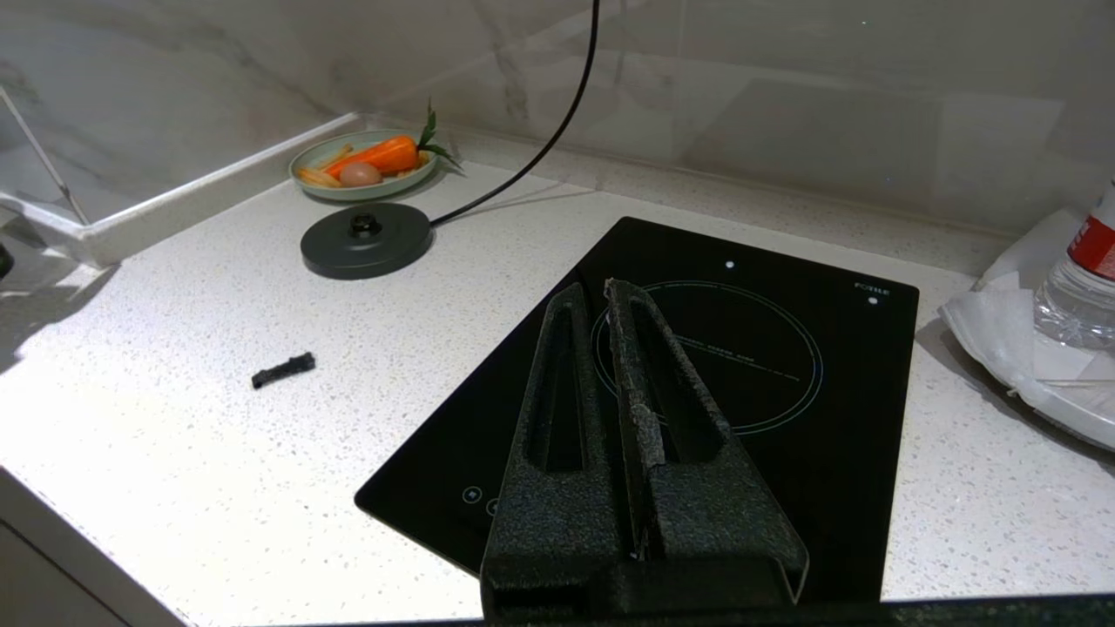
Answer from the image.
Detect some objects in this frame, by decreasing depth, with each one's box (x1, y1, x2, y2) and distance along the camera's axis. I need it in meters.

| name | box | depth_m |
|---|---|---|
| green plate | [288, 130, 440, 202] | 0.784 |
| orange carrot | [323, 103, 459, 179] | 0.722 |
| brown egg | [339, 163, 383, 187] | 0.698 |
| small black object | [301, 203, 432, 280] | 0.603 |
| small black object | [252, 352, 315, 389] | 0.481 |
| black induction cooktop | [355, 218, 918, 603] | 0.456 |
| white paper towel | [940, 210, 1115, 450] | 0.388 |

